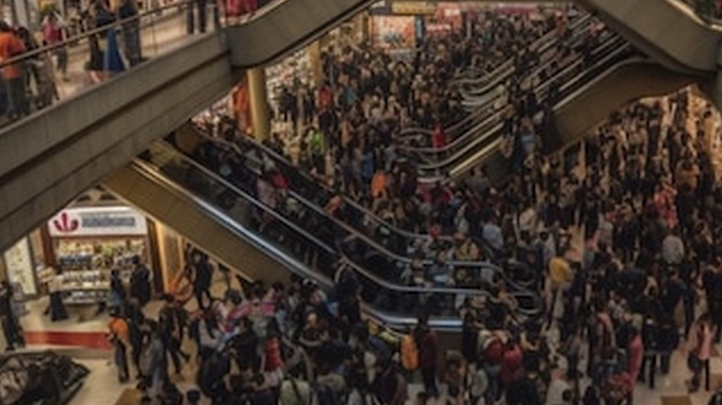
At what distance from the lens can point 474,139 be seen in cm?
1917

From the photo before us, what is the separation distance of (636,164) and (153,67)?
386 inches

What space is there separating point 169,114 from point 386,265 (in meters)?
4.11

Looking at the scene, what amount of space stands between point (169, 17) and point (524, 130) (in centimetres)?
756

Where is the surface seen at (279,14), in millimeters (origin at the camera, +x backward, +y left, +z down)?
(-15192, 1403, -3291)

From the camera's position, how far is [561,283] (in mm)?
13212

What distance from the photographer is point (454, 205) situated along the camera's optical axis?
15421 mm

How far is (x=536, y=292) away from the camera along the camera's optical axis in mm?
13229

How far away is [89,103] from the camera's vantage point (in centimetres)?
1097

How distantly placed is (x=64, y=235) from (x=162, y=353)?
4.53 m

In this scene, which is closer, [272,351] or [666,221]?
[272,351]

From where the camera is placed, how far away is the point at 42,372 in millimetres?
12909

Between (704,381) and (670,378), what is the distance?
1.59 feet

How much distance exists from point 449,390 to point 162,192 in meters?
6.24

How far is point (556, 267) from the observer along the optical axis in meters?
12.9

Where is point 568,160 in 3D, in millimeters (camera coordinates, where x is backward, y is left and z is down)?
(-19398, -4794, -964)

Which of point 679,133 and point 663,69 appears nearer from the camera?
point 663,69

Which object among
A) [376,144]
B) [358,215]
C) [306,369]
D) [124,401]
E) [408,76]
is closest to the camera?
[306,369]

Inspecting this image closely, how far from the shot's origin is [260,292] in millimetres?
12992

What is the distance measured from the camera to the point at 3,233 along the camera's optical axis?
9464 mm

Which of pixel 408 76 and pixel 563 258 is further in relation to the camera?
pixel 408 76

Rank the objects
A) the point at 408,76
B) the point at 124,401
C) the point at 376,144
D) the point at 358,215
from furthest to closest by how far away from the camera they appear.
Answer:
1. the point at 408,76
2. the point at 376,144
3. the point at 358,215
4. the point at 124,401

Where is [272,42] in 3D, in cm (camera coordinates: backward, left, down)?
(-1536, 153, -284)
